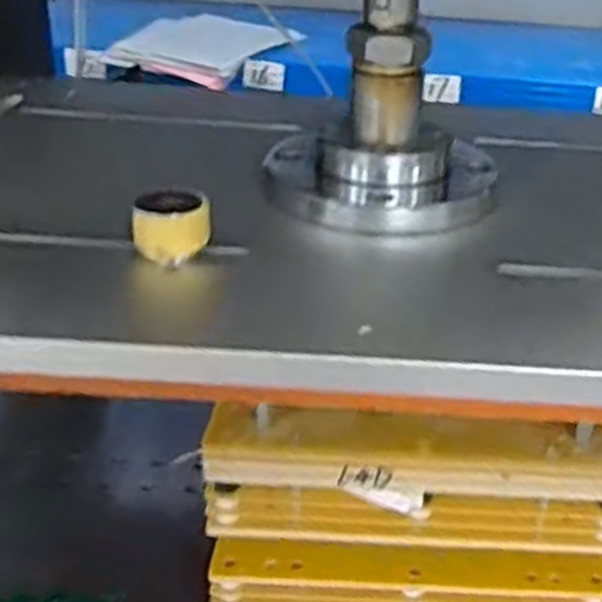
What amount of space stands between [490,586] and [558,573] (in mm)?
34

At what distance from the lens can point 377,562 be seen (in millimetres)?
431

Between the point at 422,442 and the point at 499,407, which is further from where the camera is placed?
the point at 422,442

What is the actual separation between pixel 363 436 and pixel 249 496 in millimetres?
62

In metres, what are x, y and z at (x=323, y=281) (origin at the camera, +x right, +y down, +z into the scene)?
(0.013, -0.010, 0.463)

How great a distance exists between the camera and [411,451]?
390 mm

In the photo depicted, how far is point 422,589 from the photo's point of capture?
42.8 centimetres

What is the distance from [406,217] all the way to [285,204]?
0.221 ft

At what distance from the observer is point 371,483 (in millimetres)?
393

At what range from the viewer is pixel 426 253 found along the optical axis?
46.4cm

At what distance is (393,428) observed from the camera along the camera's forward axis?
39.1 centimetres

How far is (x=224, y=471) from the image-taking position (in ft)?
1.32

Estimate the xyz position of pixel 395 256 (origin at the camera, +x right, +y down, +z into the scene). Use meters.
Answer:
(0.051, -0.024, 0.465)

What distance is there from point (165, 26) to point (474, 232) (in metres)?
1.25

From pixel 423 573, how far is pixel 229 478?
0.11m

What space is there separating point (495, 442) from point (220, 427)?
0.406 feet

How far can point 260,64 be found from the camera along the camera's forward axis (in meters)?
1.47

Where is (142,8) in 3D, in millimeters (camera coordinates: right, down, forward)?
(-301, -567, 1725)

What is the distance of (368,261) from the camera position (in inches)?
18.29
